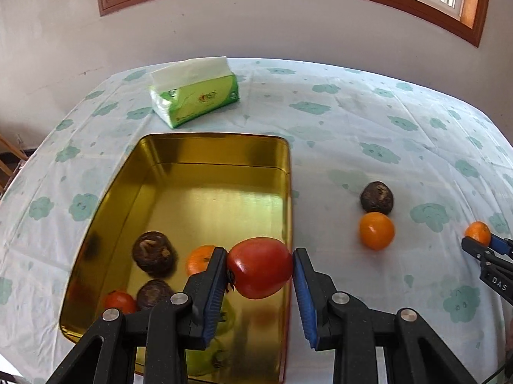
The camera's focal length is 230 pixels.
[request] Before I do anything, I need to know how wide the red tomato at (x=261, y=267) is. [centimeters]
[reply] 3.0 cm
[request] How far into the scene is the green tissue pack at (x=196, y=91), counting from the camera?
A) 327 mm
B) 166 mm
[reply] A
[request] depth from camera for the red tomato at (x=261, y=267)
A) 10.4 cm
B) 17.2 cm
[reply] A
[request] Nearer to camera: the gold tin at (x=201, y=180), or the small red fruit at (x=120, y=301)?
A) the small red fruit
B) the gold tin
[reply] A
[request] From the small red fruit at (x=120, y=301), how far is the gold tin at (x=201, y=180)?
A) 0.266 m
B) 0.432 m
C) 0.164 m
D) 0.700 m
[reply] C
